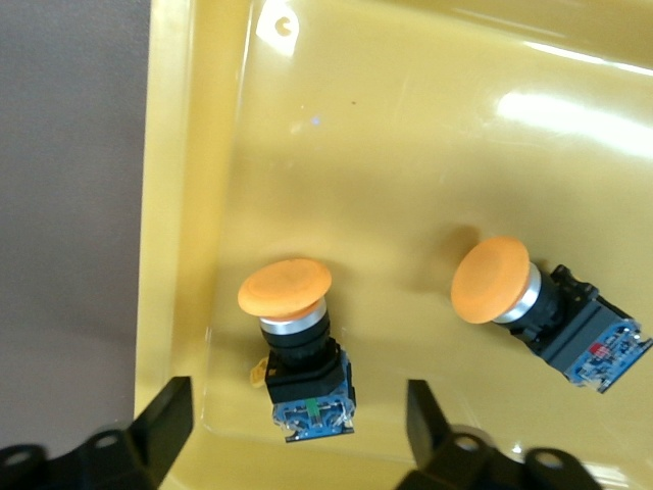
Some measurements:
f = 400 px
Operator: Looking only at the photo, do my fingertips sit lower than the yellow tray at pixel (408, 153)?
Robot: Yes
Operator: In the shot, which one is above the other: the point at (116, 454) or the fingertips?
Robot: The fingertips
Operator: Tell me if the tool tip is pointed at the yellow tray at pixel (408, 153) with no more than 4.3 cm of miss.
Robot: No
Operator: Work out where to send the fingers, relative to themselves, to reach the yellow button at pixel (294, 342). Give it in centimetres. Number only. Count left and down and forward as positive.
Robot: (0, -2, 0)
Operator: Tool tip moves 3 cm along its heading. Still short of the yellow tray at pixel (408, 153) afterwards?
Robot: No
